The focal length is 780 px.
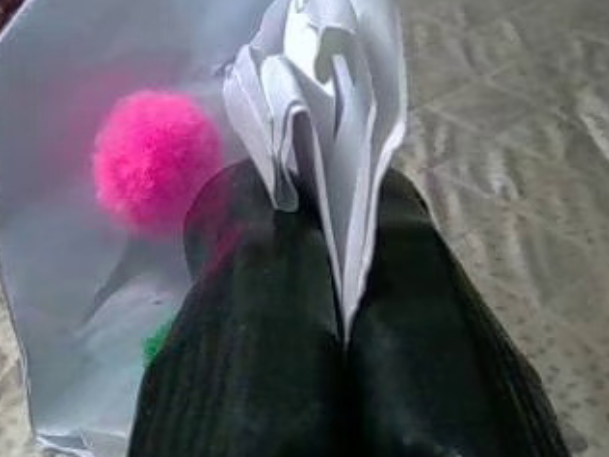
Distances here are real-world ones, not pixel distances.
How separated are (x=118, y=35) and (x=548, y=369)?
535 mm

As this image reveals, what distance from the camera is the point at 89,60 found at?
0.372 feet

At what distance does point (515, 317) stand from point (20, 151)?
56.6cm

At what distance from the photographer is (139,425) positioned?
65 mm

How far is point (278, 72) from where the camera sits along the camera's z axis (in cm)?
9.6

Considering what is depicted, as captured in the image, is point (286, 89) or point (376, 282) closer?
point (376, 282)

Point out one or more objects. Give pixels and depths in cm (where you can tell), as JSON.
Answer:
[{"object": "fuzzy pink pompom", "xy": [157, 159], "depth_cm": 10.9}, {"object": "crinkled clear plastic bag", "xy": [122, 263]}]

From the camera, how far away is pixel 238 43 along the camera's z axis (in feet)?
0.387

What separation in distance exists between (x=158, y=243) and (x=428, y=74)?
0.850 m

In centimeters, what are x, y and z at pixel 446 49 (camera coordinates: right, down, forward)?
(17.4, -22.3, 97.5)

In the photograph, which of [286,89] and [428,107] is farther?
[428,107]

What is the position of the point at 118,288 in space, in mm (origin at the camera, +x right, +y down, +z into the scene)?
(-28, 9, 116)

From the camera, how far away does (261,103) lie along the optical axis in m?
0.099

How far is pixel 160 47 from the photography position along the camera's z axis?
0.117 metres

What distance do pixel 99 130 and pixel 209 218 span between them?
26 mm

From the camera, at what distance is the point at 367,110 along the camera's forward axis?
83 millimetres

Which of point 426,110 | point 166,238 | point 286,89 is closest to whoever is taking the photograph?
point 286,89

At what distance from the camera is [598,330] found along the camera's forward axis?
2.040ft
